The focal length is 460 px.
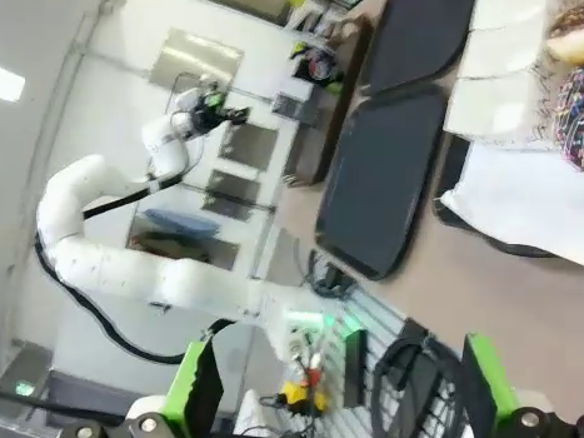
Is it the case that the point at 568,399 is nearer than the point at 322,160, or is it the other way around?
the point at 568,399

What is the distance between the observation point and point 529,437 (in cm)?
7.9

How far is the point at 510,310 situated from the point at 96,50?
4.263 m

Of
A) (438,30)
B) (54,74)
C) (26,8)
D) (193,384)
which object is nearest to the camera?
(193,384)

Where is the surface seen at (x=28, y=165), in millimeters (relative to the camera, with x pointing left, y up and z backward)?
(2272, 454, -3462)

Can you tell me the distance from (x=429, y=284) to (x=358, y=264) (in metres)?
0.164

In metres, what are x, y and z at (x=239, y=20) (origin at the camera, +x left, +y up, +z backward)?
(0.489, 1.781, -3.836)

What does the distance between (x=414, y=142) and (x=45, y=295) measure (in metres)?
4.319

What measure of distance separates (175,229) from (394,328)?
3484 mm

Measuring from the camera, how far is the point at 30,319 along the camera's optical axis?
3964 millimetres

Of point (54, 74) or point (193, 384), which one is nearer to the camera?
point (193, 384)

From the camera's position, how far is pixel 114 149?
12.757ft

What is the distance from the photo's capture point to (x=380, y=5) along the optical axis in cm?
80.1

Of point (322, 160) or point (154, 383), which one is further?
point (154, 383)

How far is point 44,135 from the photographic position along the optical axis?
357.1 centimetres

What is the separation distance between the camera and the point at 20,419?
11.956 ft

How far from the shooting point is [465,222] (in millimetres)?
395

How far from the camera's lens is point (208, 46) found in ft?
12.626

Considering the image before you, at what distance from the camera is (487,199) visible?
37.0 centimetres

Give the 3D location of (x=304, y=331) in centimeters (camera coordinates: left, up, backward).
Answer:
(-2.6, -25.1, -100.1)

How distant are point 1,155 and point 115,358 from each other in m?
2.201

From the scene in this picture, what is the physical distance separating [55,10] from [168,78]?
47.51 inches

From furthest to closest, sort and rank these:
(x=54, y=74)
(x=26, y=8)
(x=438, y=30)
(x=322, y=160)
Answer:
(x=54, y=74)
(x=26, y=8)
(x=322, y=160)
(x=438, y=30)
